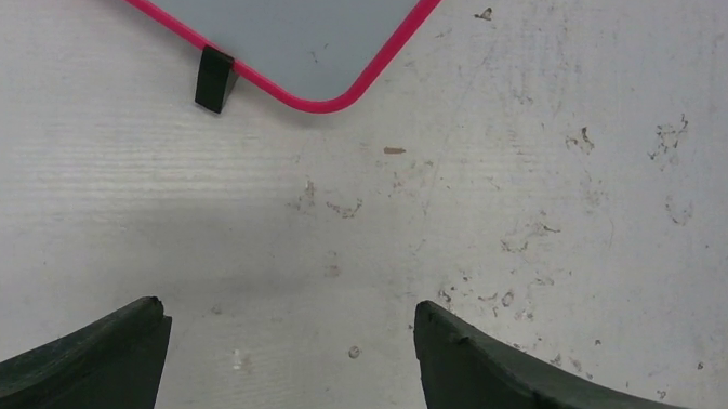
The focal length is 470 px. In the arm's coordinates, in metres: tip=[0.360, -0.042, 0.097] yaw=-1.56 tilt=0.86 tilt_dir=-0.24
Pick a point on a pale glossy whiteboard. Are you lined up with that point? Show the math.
Pale glossy whiteboard: pixel (314, 41)
Spot straight below the gripper: (246, 278)
Gap right in the image ≈ 0.019 m
Gap up in the image ≈ 0.098 m
Image right, in the arm's axes = (cos(yaw), sin(yaw)) = (cos(-1.56), sin(-1.56)) = (0.011, -1.000)
Image up, in the arm's axes = (-sin(yaw), cos(yaw)) = (1.000, 0.011)
Move = gap right × image right + gap up × image up = 0.019 × (0.011, -1.000) + 0.098 × (1.000, 0.011) = (0.098, -0.018) m
New position = tip + move = (0.360, -0.042) + (0.098, -0.018) = (0.458, -0.060) m
Distance to move = √(0.098² + (-0.018)²) = 0.100 m
Lined up (within 0.02 m)? 0.100 ≥ 0.02, so no
